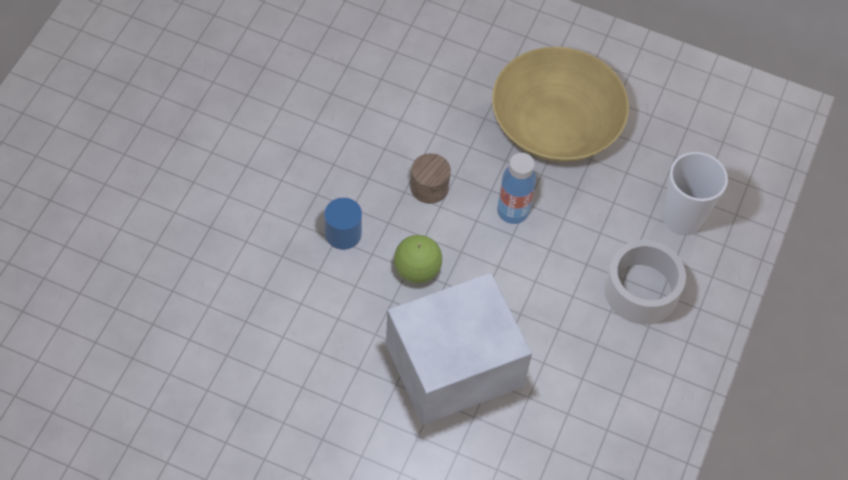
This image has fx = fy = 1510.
the cup at 695,183 depth:
1.92 metres.
camera distance the spot at 0,34 minus the cylinder at 343,223:
1.32 metres.
the spot at 486,394 range from camera:
1.79 metres.
the bottle at 517,189 distance to camera:
1.86 metres.
the spot at 194,102 camera distance:
2.00 metres.
dist the bottle at 517,189 to the spot at 836,394:
1.24 metres.
lens-to-spot at 55,259 distance:
1.88 metres.
